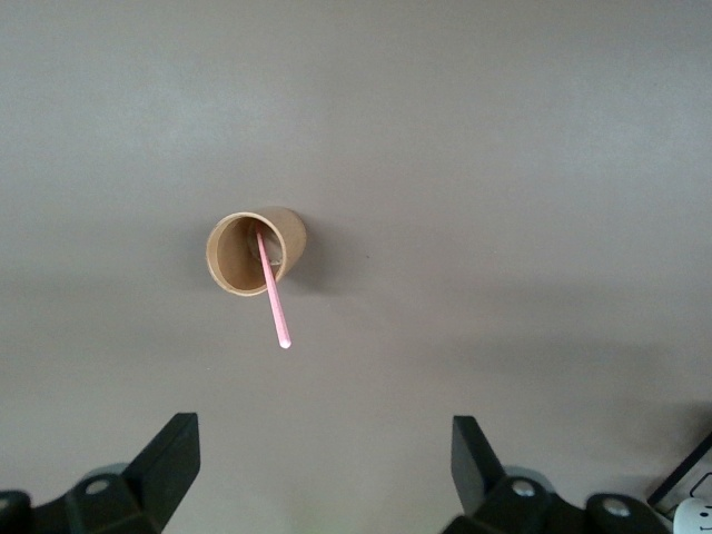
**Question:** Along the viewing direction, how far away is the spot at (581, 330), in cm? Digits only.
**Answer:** 54.8

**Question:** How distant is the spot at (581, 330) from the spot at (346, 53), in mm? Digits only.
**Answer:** 446

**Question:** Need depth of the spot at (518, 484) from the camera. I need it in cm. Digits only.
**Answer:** 10.3

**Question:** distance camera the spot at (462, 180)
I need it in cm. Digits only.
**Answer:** 51.6

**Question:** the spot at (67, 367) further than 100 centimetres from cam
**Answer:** nope

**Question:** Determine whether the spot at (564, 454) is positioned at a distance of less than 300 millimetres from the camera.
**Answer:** nope

